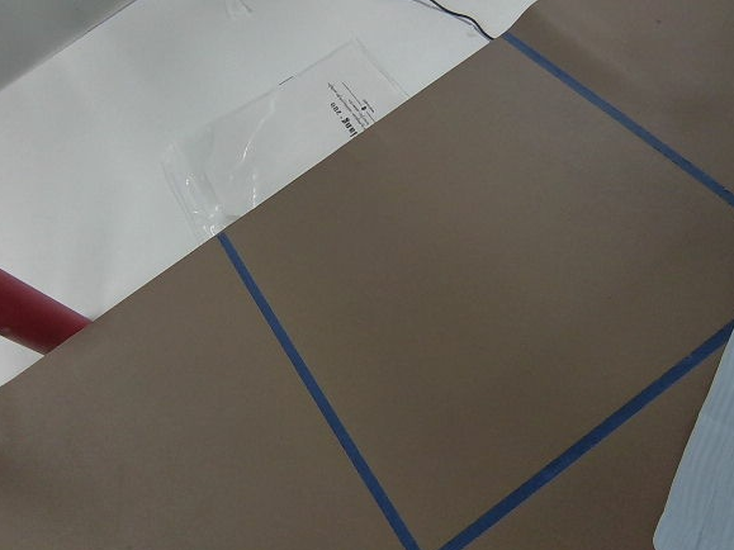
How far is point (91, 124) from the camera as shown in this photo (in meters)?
0.985

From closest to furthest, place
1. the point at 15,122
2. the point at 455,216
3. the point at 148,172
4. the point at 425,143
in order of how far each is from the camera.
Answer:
1. the point at 455,216
2. the point at 425,143
3. the point at 148,172
4. the point at 15,122

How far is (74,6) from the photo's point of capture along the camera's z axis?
111.3 cm

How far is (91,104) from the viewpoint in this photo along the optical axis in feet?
3.313

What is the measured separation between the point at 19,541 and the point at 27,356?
0.904 feet

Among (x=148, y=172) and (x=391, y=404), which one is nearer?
(x=391, y=404)

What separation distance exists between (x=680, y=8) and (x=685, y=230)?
0.280 m

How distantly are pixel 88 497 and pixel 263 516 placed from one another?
0.595 feet

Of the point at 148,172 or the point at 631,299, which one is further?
the point at 148,172

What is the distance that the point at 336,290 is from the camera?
58.8 cm

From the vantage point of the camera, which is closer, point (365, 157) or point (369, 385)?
point (369, 385)

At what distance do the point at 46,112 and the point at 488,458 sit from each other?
3.159 feet

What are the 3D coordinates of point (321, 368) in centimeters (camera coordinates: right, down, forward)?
(-4.3, 8.7, 55.5)

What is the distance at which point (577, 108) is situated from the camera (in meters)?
0.607

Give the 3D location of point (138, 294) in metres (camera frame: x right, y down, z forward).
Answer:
(-0.251, 0.022, 0.653)

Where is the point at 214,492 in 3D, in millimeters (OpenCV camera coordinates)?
(-135, 193, 530)

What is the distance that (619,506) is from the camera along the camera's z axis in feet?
1.439

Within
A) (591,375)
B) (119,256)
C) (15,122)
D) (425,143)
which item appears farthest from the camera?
(15,122)

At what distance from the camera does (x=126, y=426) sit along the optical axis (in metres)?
0.584

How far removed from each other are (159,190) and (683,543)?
0.765m

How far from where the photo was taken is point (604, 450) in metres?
0.458

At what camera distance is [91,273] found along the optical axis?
83.2 cm

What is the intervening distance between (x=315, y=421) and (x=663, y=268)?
0.336m
